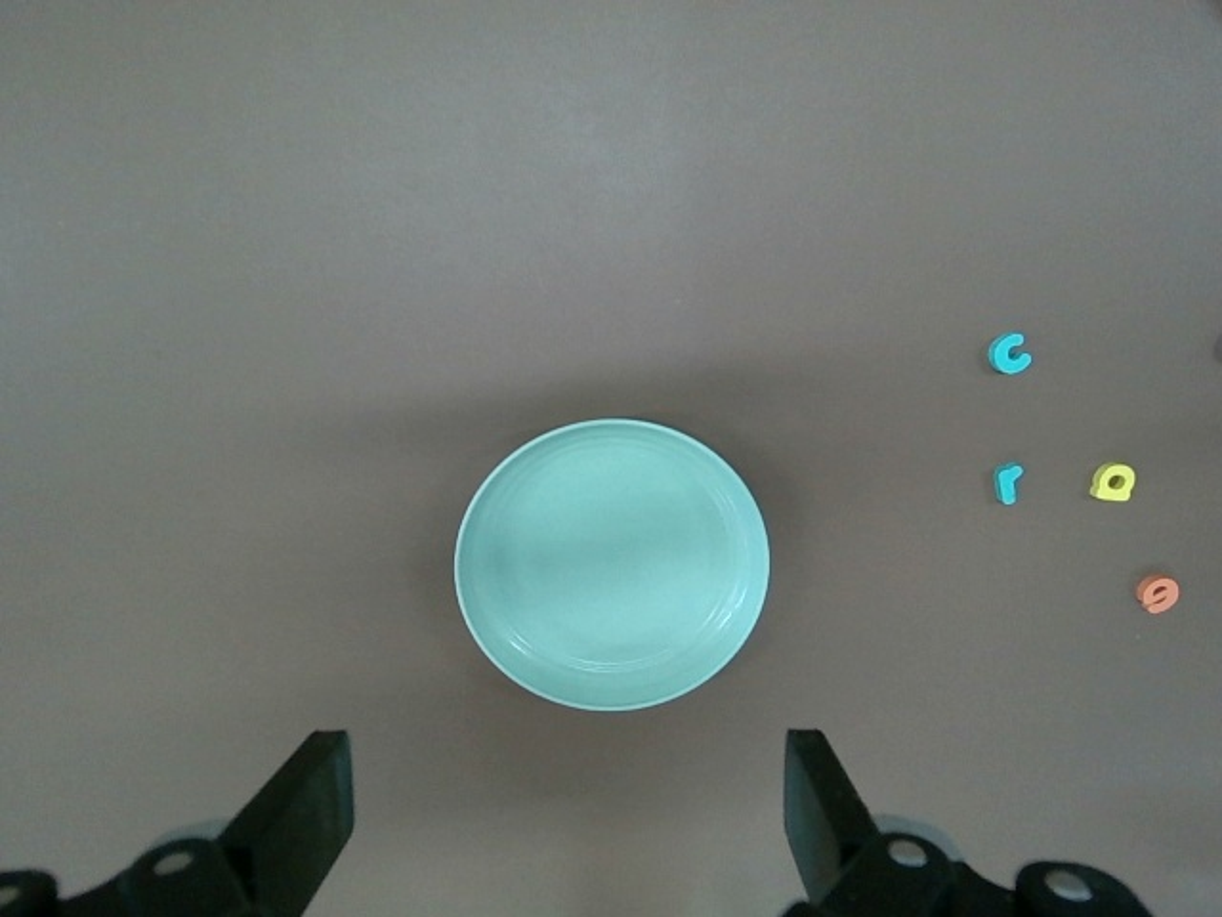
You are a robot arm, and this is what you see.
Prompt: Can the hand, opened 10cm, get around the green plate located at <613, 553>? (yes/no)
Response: no

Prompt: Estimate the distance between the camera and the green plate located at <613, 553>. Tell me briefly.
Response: Close to 48.1cm.

